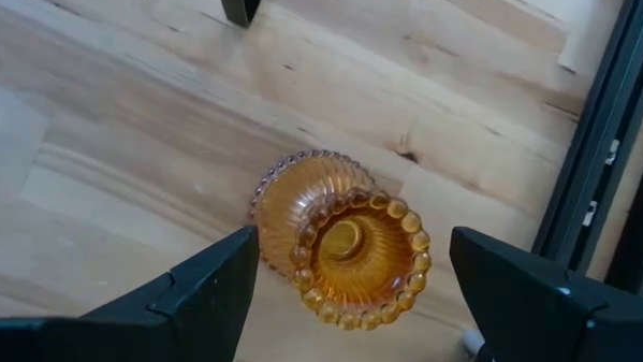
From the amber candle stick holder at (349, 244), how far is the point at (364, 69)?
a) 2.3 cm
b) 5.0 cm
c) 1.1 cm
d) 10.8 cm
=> d)
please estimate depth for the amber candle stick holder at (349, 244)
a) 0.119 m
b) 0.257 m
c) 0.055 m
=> a)
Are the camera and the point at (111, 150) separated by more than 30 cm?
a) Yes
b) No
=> b)
